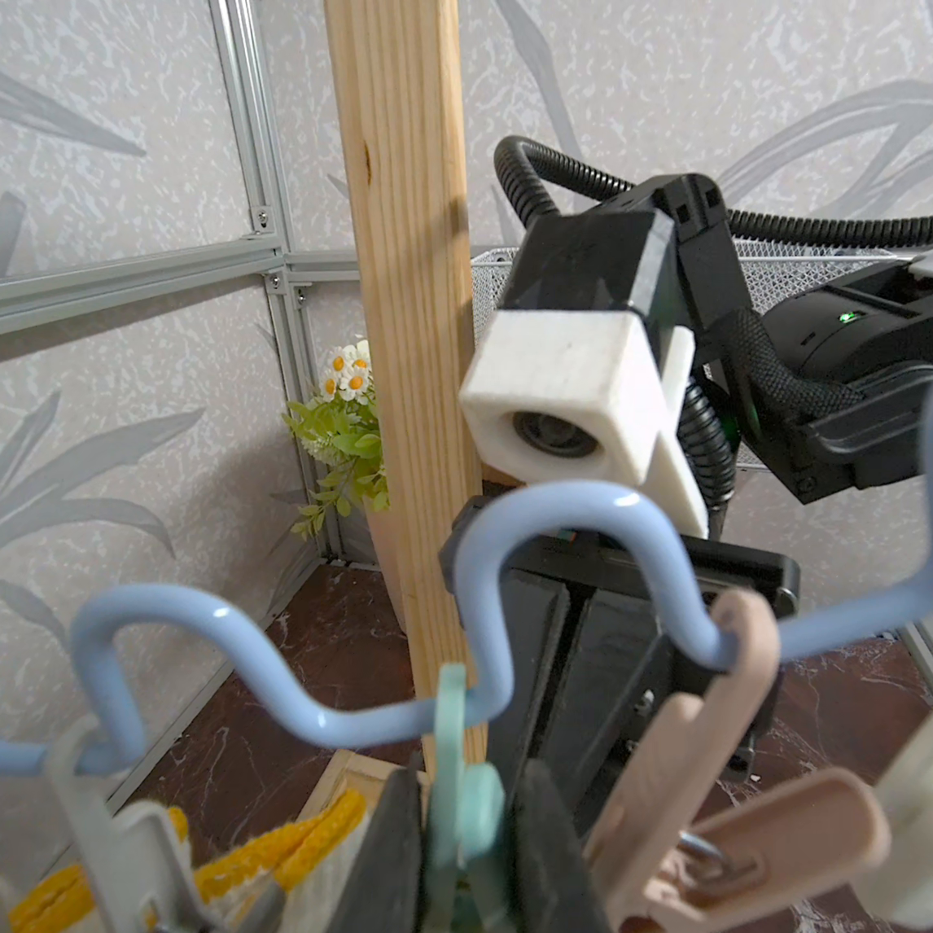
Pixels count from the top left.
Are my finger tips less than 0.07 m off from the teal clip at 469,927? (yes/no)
Yes

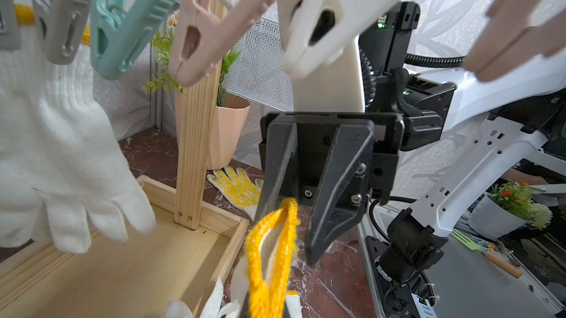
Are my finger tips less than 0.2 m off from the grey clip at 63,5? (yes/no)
Yes

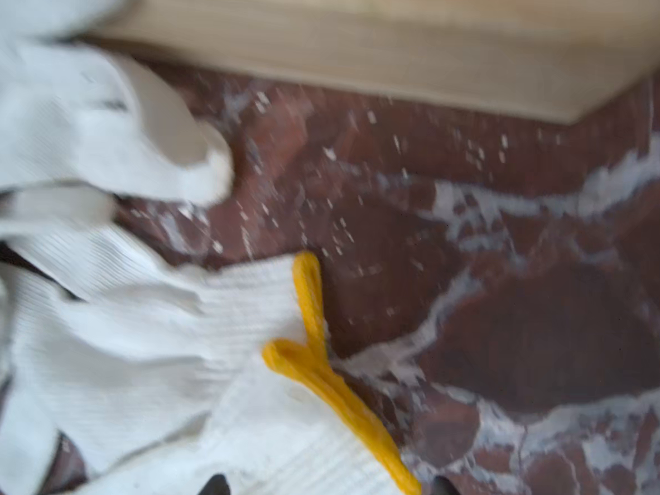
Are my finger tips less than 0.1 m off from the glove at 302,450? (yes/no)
Yes

